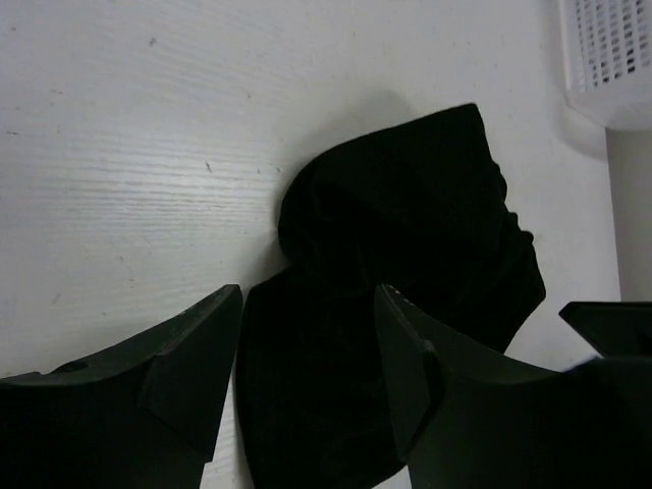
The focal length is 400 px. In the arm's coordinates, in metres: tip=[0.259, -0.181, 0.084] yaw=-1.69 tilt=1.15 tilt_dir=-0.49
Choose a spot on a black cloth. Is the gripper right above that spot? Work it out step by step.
Black cloth: pixel (399, 208)
Going straight down, the gripper lands at: (219, 297)
Error right in the picture ≈ 0.102 m
Error up in the picture ≈ 0.056 m
Picture right, in the arm's axes = (cos(yaw), sin(yaw)) = (cos(-1.69), sin(-1.69)) = (-0.119, -0.993)
Picture up, in the arm's axes = (-sin(yaw), cos(yaw)) = (0.993, -0.119)
Move = error right × picture right + error up × picture up = 0.102 × (-0.119, -0.993) + 0.056 × (0.993, -0.119) = (0.043, -0.108) m
Target = tip + move = (0.259, -0.181) + (0.043, -0.108) = (0.302, -0.289) m
Distance to move = √(0.043² + (-0.108)²) = 0.116 m
Lined up (within 0.02 m)? 0.116 ≥ 0.02, so no
